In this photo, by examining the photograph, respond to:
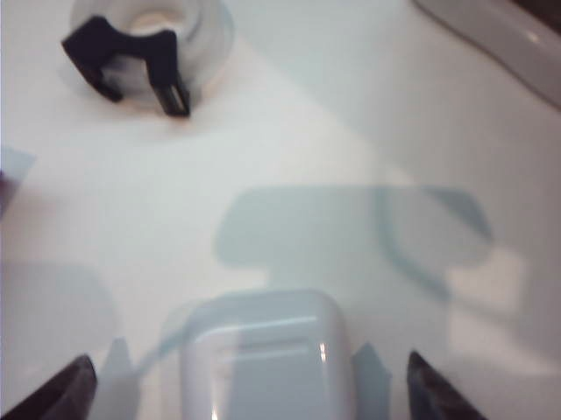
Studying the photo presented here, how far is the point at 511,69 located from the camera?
13.4 cm

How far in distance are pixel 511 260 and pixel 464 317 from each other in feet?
0.07

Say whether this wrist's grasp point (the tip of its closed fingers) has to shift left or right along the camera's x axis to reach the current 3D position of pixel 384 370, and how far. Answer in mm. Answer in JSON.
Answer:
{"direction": "right", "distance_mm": 35}

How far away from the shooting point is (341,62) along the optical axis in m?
0.14

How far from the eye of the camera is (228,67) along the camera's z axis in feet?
0.44

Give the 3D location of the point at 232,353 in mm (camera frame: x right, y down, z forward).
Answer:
(-14, 36, 101)

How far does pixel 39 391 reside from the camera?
8.1cm

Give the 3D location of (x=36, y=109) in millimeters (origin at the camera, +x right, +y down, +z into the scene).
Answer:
(-82, -33, 130)

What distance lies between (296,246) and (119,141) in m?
0.07

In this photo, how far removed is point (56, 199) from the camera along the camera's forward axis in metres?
0.12

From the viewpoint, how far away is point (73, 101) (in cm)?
13.1

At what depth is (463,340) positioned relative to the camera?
110mm

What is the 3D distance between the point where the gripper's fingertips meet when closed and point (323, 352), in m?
0.02

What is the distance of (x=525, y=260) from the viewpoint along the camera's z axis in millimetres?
117

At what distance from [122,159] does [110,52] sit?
32mm

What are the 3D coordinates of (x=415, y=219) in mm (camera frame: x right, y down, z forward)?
(38, 2, 120)

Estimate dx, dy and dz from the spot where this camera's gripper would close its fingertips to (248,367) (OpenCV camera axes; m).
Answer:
(-0.001, 0.001, 0.005)

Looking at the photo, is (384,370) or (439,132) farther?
(439,132)

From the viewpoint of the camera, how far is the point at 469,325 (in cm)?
11.1

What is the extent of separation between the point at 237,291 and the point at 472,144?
0.09 m

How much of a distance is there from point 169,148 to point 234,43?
4.4 centimetres
